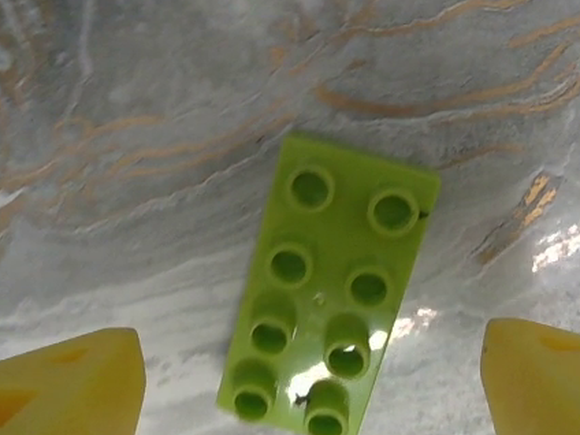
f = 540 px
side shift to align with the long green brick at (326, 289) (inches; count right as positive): +0.1
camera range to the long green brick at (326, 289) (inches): 4.3
